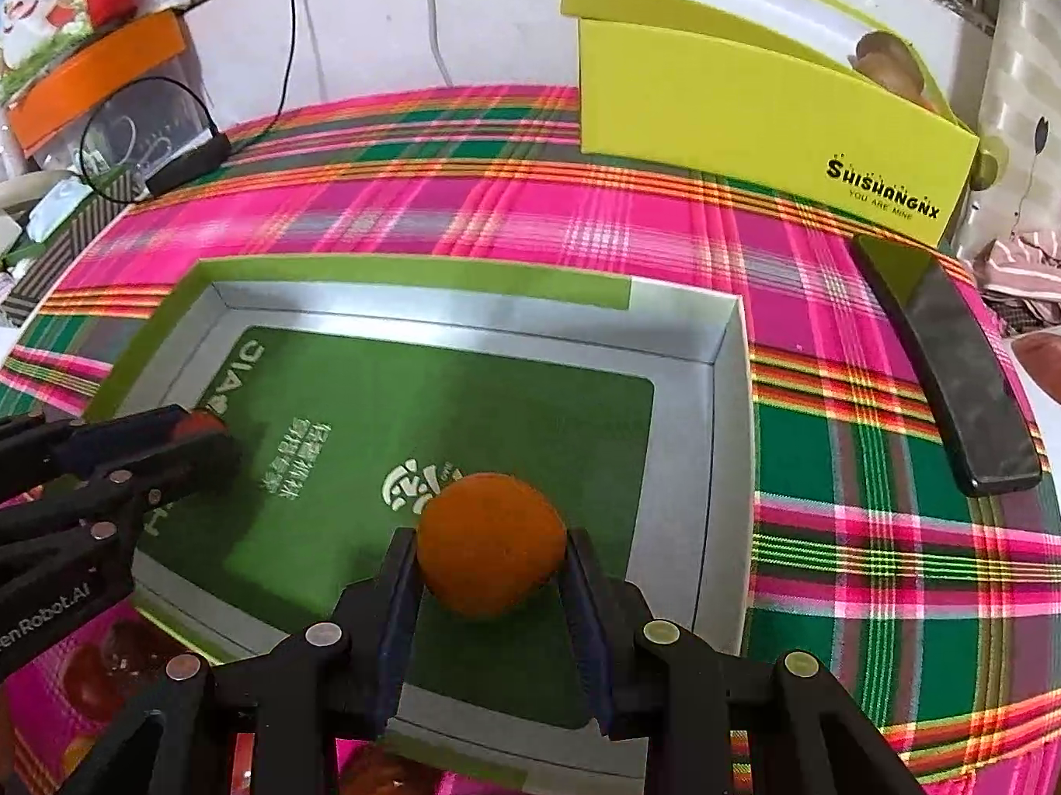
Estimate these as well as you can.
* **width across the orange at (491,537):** 3.4 centimeters
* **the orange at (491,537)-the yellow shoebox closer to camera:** The orange
